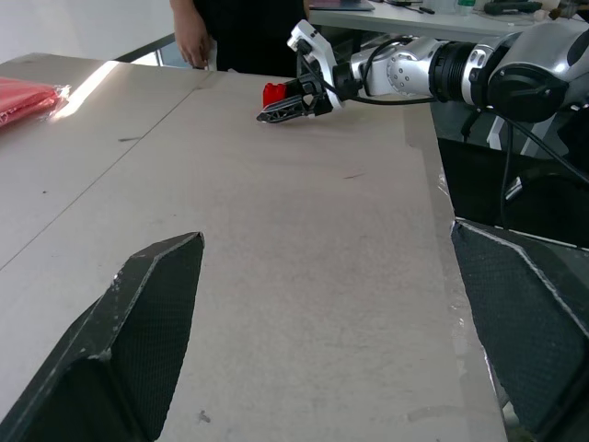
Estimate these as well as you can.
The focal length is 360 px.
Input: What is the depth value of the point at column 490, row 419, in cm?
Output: 21.7 centimeters.
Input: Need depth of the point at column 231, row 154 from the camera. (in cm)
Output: 45.8 centimeters.
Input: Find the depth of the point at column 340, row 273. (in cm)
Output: 30.7 centimeters.
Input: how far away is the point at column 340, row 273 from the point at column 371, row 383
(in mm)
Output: 96 millimeters.
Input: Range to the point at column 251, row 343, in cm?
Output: 25.6 centimeters.
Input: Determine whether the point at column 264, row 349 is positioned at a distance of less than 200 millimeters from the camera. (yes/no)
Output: No.
